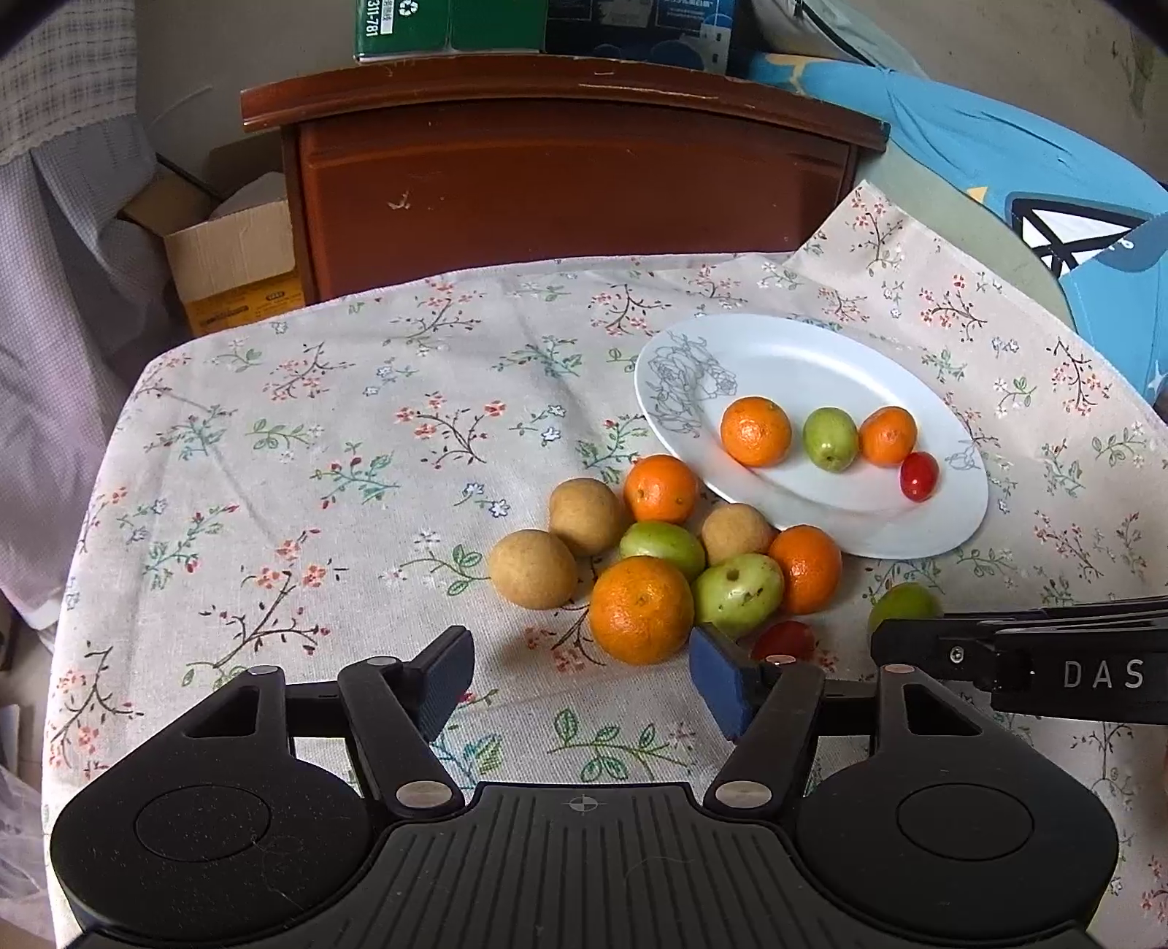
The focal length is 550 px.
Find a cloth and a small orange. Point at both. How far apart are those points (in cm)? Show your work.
Cloth: at (310, 482), depth ≈ 22.5 cm
Small orange: at (642, 601), depth ≈ 16.3 cm
Gap across the image ≈ 14.7 cm
Depth gap = 22.5 − 16.3 = 6.2 cm
Total distance = √(gap across the image² + depth gap²) = √(14.7² + 6.2²) = 16.0 cm
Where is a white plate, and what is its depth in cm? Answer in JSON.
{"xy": [703, 363], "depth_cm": 30.0}
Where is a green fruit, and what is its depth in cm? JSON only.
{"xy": [829, 430], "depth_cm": 23.7}
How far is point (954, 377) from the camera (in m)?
0.342
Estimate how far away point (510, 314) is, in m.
0.331
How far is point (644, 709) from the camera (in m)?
0.165
